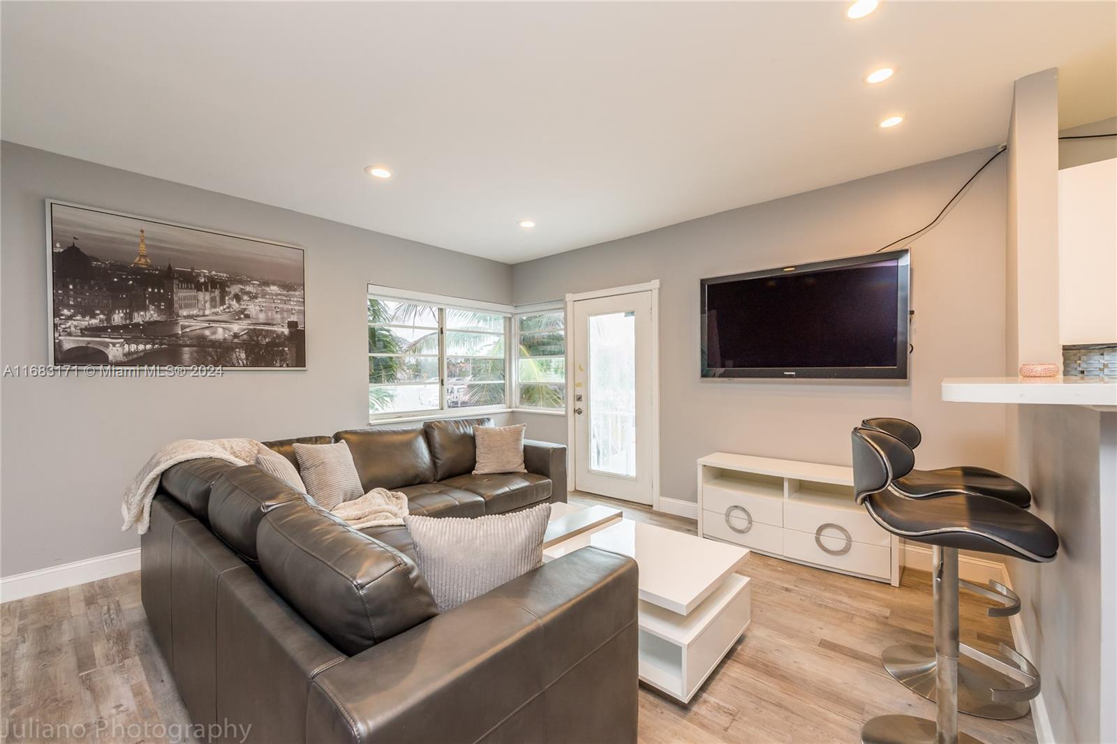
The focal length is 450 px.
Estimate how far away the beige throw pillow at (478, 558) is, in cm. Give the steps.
Edge pixels: (405, 524), (548, 524)
Real size ≈ 38.1 cm
Size in pixels = 548 - 405 = 143 px
Depth = focal length × real size / size in pixels = 450 × 38.1 / 143 = 119.9 cm
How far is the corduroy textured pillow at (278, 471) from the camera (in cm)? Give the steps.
Edge pixels: (255, 460), (306, 491)
Real size ≈ 32.0 cm
Size in pixels = √((306 - 255)² + (491 - 460)²) = 60 px
Depth = focal length × real size / size in pixels = 450 × 32.0 / 60 = 240.0 cm
